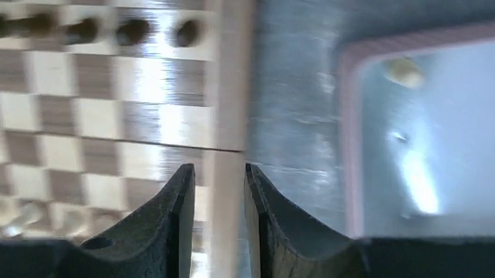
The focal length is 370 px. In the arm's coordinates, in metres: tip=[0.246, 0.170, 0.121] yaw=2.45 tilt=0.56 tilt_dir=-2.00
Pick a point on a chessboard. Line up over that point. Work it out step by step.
Chessboard: pixel (89, 49)
Spot straight below the gripper: (240, 111)
Error right in the picture ≈ -0.097 m
Error up in the picture ≈ 0.038 m
Picture right, in the arm's axes = (cos(yaw), sin(yaw)) = (cos(2.45), sin(2.45)) = (-0.770, 0.638)
Picture up, in the arm's axes = (-sin(yaw), cos(yaw)) = (-0.638, -0.770)
Move = error right × picture right + error up × picture up = -0.097 × (-0.770, 0.638) + 0.038 × (-0.638, -0.770) = (0.050, -0.091) m
New position = tip + move = (0.246, 0.170) + (0.050, -0.091) = (0.296, 0.079) m
Distance to move = √(0.050² + (-0.091)²) = 0.104 m
Lined up to begin with (within 0.02 m)? 0.104 ≥ 0.02, so no
